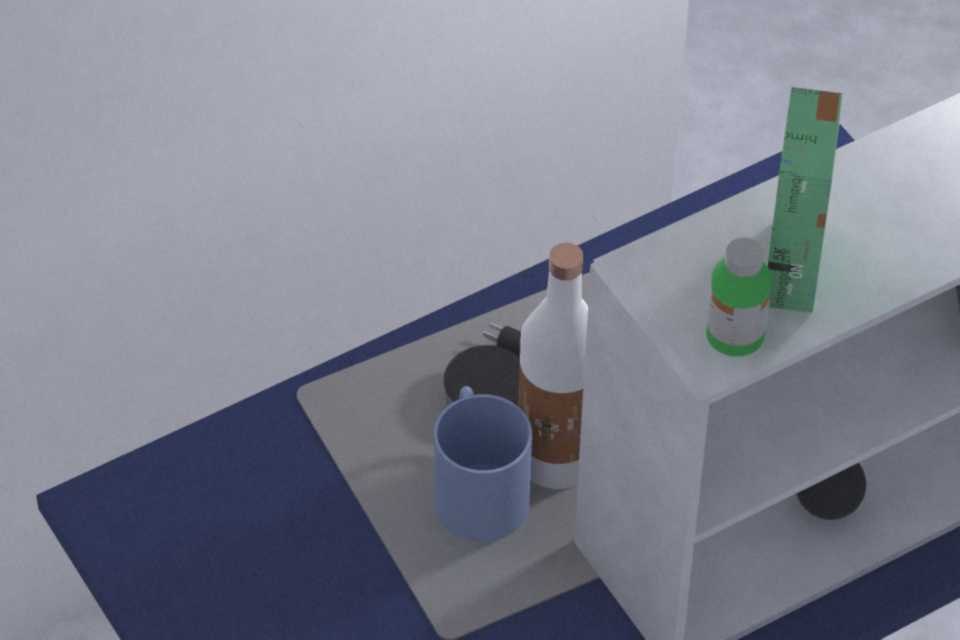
distance from the mug near column 482, row 467 to the box near column 803, row 197 is roughly 2 feet
The photo places the bottle near column 555, row 371 at a depth of 9 feet.
Between pixel column 955, row 289 and the box near column 803, row 197, the one lying at greater depth is pixel column 955, row 289.
The mug near column 482, row 467 sits 10 feet from the camera.
